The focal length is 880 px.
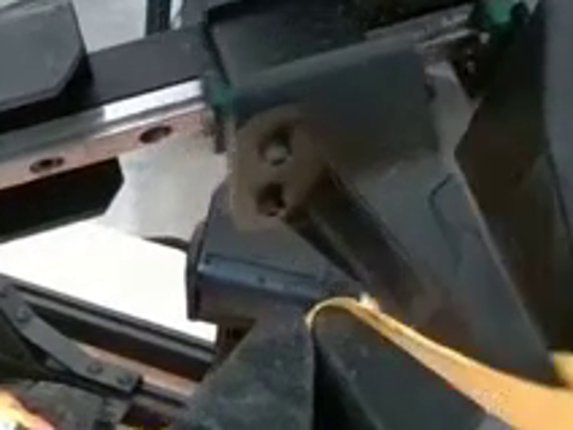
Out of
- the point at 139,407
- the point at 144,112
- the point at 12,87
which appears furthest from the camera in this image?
the point at 139,407

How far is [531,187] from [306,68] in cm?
4.4

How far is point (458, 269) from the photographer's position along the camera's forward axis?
0.451 ft

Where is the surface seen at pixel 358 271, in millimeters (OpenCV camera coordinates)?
(12, 10, 160)

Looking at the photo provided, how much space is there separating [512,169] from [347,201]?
0.094 feet

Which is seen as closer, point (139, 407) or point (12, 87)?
point (12, 87)

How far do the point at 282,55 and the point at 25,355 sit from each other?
0.416 meters

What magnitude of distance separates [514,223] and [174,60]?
0.066 meters

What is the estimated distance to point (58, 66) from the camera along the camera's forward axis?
0.132 metres

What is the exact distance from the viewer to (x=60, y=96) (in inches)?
5.74

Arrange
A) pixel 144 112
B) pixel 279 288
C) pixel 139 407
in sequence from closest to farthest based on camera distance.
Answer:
1. pixel 144 112
2. pixel 279 288
3. pixel 139 407

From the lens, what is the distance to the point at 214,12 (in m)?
0.140

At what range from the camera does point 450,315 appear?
137 mm

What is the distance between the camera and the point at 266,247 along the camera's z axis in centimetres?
43.1

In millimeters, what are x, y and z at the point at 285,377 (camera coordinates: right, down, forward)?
(0, 15, 83)

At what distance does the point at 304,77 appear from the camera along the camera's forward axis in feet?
0.434

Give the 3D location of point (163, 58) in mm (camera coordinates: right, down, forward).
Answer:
(-22, -28, 154)

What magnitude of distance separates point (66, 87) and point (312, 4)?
4.4 centimetres

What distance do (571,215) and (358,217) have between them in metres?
0.035

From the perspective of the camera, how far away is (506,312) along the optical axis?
137mm

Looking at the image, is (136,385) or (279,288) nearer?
(279,288)

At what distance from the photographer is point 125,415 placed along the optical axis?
1.635 ft
